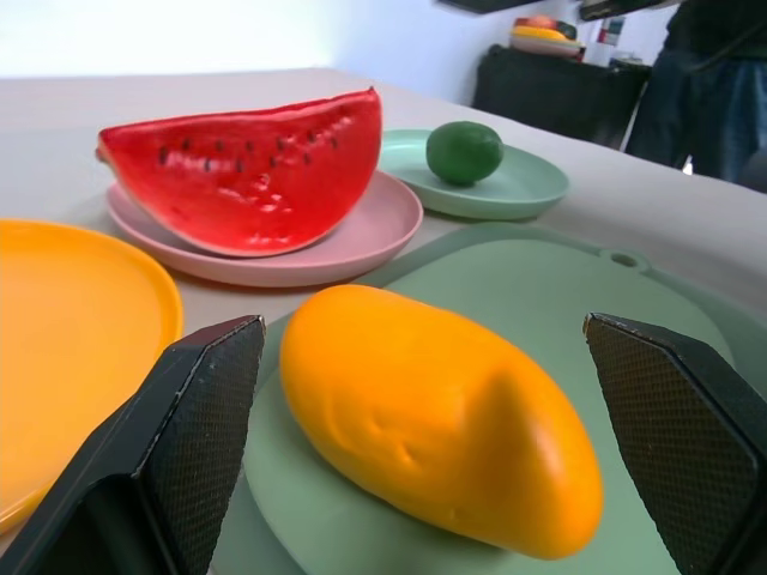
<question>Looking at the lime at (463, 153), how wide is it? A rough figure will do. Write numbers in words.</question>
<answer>sixty-four millimetres</answer>
